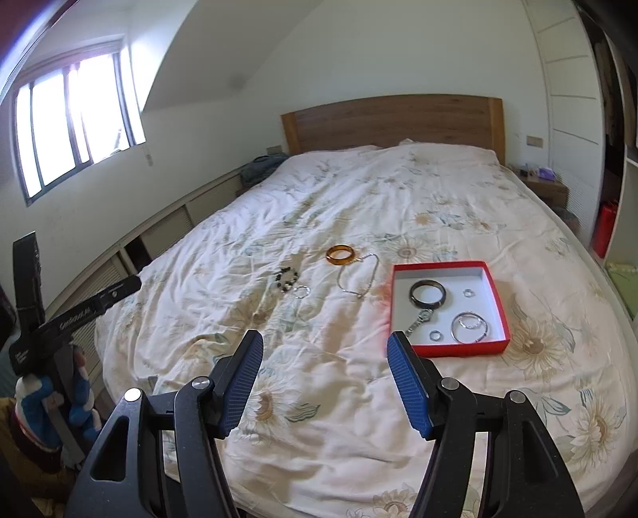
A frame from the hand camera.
- Could you work out the distance between the red box near (450, 307) and the spot at pixel (270, 471)? Answer in inches.
- around 16 inches
- Any idea how far the spot at pixel (511, 332) is from the spot at pixel (304, 108)? Answer in inches.
- around 86 inches
- What's the camera depth reading for the wooden headboard near (393, 122)? Answer in inches.
- around 63 inches
- Depth of the spot at pixel (257, 119) from the viewer? Answer in inches.
- around 78 inches
- Am I right that the spot at pixel (206, 263) is closer to the camera than the floral quilt near (359, 199), or not? (Y/N)
- Y
